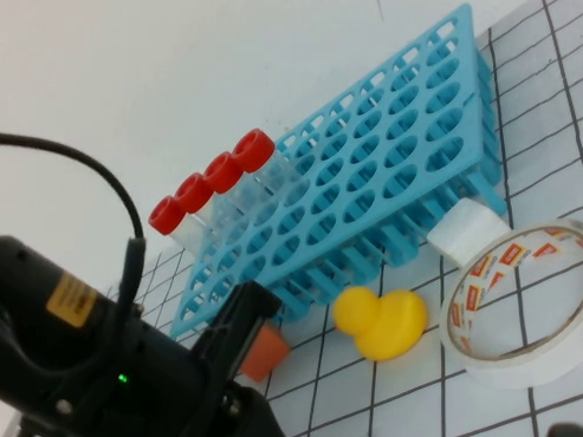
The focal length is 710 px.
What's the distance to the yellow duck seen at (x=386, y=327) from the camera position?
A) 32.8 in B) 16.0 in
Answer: B
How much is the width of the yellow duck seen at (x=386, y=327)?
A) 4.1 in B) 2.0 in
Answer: B
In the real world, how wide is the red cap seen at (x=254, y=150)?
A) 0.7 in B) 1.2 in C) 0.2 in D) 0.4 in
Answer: B
